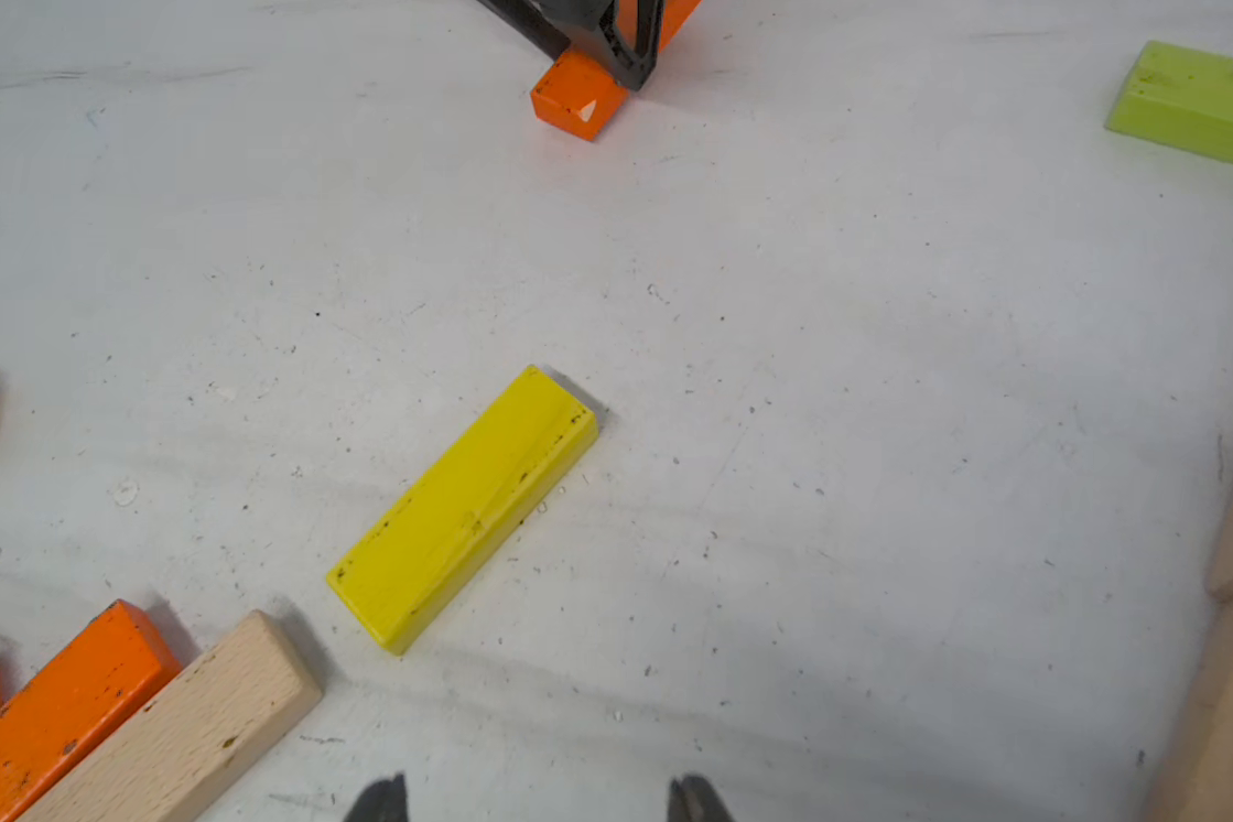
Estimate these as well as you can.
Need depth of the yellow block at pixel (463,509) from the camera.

Roughly 22.1cm from the viewpoint.

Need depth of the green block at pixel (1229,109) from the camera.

Roughly 24.3cm from the viewpoint.

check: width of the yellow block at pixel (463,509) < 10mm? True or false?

False.

